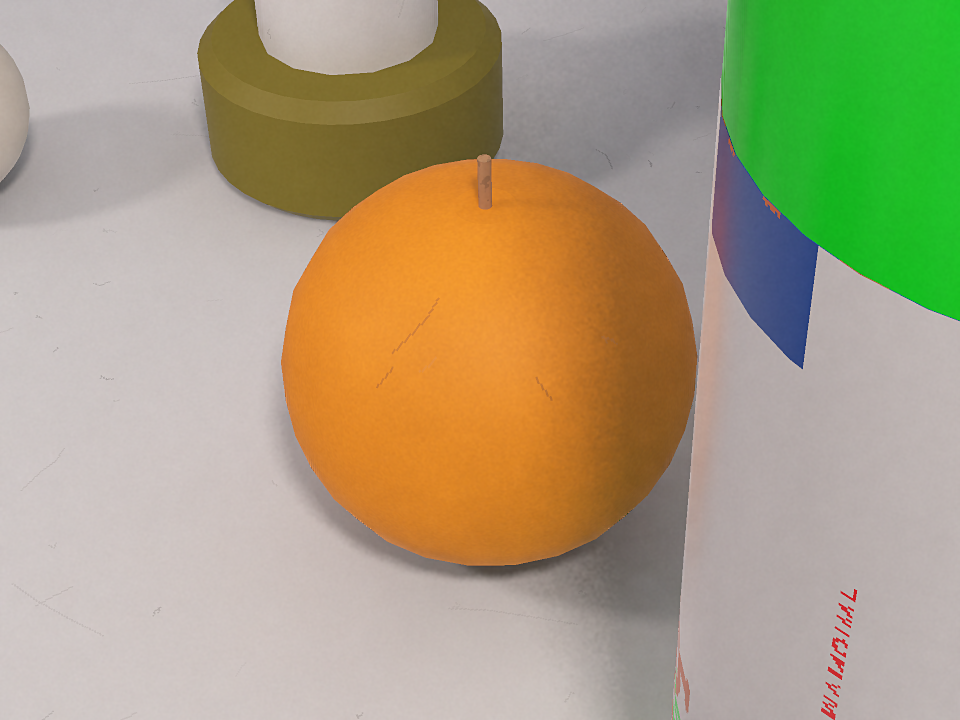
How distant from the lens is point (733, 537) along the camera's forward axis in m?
0.206

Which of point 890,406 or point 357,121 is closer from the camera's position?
point 890,406

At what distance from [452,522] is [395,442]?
1.9cm

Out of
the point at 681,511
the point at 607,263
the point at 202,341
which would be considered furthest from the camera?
the point at 202,341

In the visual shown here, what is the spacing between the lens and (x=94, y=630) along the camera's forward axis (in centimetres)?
33.8

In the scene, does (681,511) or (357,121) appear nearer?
(681,511)

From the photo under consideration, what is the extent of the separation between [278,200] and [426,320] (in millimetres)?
144

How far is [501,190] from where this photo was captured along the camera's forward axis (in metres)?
0.319

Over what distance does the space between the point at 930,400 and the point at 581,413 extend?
140mm

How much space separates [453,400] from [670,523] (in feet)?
0.247

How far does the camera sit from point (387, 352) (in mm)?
304

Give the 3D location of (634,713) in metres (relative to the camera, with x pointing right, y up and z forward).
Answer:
(0.028, -0.065, 0.319)

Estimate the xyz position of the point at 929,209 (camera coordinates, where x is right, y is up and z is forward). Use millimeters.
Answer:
(40, 13, 155)

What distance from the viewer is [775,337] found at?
182 millimetres

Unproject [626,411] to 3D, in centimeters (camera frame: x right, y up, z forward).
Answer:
(2.6, -0.9, 30.9)

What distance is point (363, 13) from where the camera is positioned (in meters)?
0.416

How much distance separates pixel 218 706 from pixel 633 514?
0.093 m

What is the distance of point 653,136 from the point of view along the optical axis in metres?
0.466

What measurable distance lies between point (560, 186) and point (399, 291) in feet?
0.129

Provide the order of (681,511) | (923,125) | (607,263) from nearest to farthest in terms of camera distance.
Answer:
(923,125) < (607,263) < (681,511)

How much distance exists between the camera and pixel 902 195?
15.7cm

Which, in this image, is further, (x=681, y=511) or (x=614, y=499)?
(x=681, y=511)

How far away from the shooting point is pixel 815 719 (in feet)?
0.673
